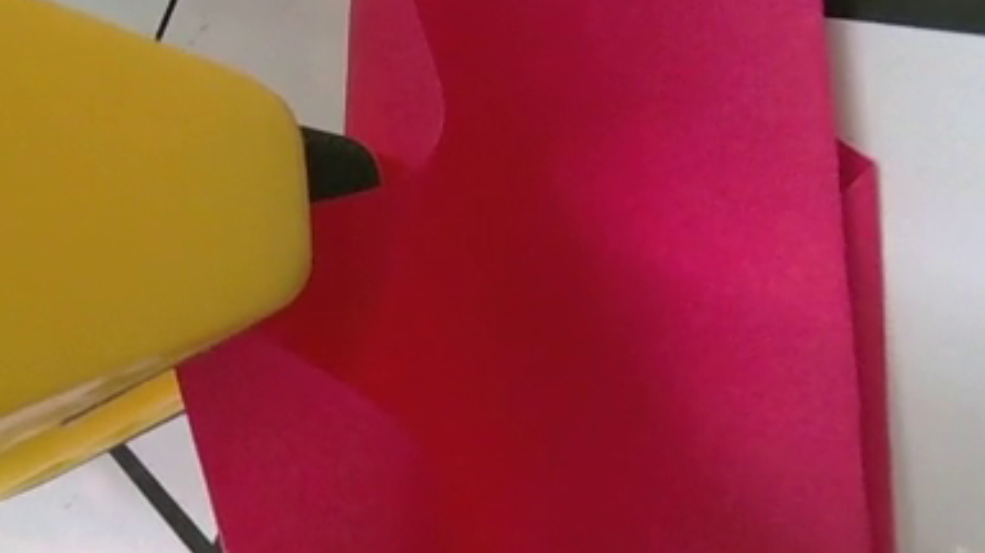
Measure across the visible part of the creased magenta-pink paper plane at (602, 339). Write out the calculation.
Real span ≈ 6.4 cm
Edge pixels: (193, 413), (881, 290)
Span in the image = √((881 − 193)² + (413 − 290)²) = 699 px
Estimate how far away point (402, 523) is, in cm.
9.6
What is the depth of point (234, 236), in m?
0.07
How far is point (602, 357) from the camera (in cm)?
10.9
